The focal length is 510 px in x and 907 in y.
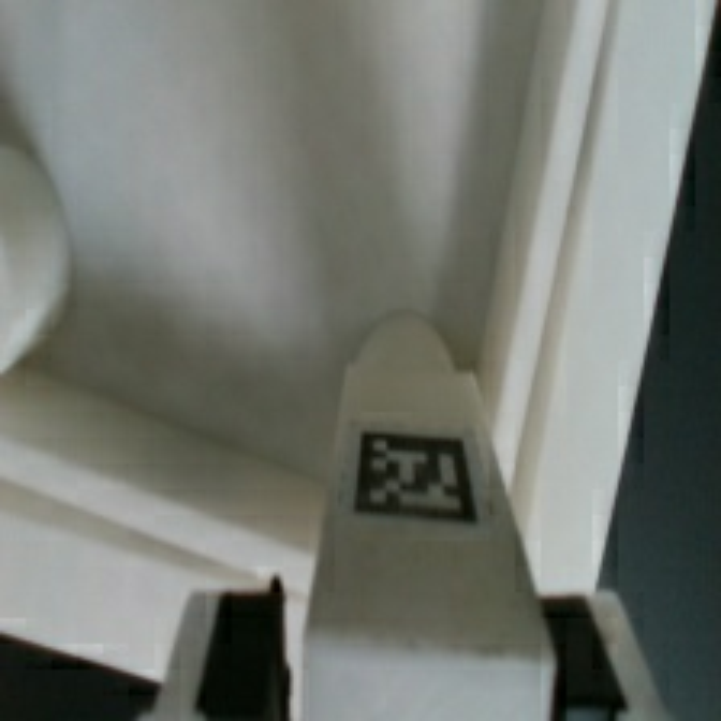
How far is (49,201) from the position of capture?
14.1 centimetres

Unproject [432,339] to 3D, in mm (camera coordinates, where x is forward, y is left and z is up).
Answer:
(142, -19, 2)

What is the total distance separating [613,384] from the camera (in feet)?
0.406

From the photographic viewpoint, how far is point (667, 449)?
15.7cm

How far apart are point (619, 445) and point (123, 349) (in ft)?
0.448

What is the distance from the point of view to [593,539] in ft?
0.426

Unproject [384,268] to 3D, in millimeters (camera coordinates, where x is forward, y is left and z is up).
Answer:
(146, -5, 14)

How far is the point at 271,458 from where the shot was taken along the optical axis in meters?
0.155

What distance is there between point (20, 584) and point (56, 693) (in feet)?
0.173

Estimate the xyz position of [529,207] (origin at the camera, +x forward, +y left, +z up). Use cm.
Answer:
(12.2, -3.9, 2.0)

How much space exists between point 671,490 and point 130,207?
16.9 cm

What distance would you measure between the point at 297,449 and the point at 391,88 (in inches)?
2.58

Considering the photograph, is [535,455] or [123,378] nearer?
[535,455]

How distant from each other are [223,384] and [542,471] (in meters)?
0.091

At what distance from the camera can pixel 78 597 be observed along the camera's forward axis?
13.2 centimetres

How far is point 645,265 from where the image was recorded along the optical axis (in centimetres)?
11.9

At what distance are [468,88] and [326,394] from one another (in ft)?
0.208

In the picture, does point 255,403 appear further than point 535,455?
Yes

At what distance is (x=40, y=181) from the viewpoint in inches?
5.50

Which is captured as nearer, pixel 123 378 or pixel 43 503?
pixel 43 503

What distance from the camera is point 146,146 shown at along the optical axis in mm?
141
